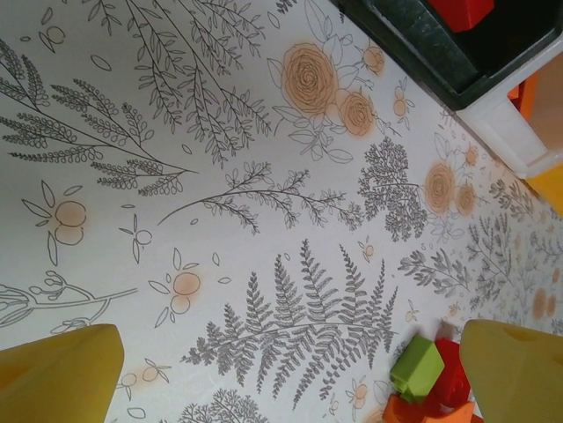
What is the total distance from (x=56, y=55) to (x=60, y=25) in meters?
0.011

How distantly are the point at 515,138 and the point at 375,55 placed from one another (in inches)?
5.23

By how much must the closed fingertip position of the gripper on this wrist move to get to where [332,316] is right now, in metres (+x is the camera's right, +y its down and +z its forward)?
(0.029, 0.032, 0.125)

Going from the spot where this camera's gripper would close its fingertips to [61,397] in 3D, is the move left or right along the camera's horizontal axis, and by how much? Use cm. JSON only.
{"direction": "left", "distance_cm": 4.8}

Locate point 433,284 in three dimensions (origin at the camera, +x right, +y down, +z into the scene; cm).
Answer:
(12.2, 5.9, 27.9)

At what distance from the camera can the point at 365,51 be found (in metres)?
0.218

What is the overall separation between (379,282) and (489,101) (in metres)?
0.142

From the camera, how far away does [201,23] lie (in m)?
0.158

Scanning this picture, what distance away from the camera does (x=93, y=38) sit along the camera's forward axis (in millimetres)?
134

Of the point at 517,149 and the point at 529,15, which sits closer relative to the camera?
the point at 529,15

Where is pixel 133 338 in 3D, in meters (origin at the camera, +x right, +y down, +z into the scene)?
(-0.067, 0.056, 0.151)

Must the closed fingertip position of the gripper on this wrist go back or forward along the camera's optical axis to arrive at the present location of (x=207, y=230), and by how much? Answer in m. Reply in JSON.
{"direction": "forward", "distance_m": 0.073}

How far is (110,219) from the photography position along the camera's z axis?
0.468 ft

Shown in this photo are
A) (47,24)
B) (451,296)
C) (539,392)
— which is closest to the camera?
(539,392)

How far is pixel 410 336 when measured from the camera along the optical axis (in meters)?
0.267

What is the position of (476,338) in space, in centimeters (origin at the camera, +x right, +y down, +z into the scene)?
(4.9, 3.2, 8.7)

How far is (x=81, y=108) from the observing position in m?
0.134

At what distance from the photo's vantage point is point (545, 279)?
1.363 feet

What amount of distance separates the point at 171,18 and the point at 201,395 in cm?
17.9

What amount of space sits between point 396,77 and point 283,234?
0.455 ft

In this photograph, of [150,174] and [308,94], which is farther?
[308,94]

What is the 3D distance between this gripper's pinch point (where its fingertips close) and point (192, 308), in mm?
86

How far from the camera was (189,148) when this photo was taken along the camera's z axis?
159 mm

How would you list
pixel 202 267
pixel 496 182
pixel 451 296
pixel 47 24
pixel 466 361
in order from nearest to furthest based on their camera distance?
pixel 466 361
pixel 47 24
pixel 202 267
pixel 451 296
pixel 496 182

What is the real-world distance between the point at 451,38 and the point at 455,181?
0.418 feet

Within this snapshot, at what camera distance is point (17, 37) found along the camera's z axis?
122 mm

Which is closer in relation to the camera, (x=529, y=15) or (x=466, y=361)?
(x=466, y=361)
